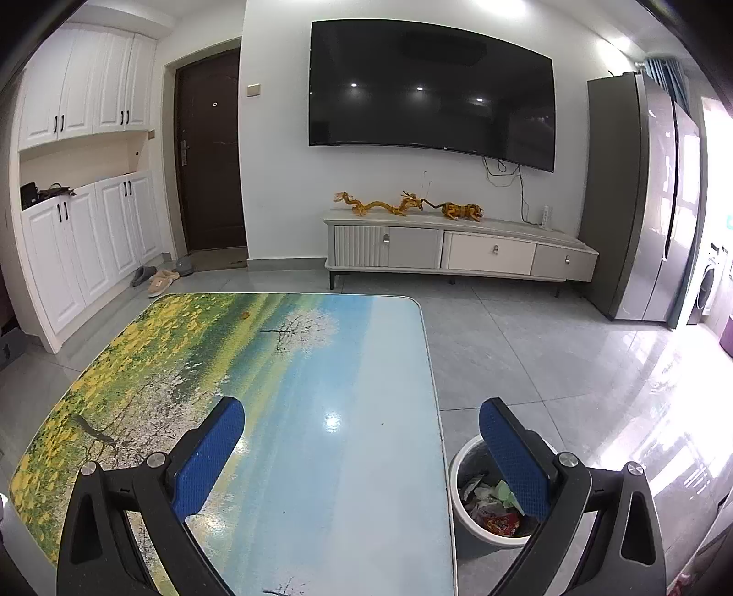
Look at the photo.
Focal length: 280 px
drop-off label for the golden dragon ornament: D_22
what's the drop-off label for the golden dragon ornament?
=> D_22
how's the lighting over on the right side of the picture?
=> it's very bright there, with strong glare reflecting off the floor tiles.
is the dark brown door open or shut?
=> it's shut
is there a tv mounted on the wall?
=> yes, there's a big black tv on the wall.
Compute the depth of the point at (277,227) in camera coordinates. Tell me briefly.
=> Roughly 68.1 inches.
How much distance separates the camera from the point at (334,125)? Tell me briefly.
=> Looks like 52.2 inches.
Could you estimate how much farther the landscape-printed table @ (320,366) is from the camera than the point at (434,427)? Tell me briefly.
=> Close to 3.4 inches.
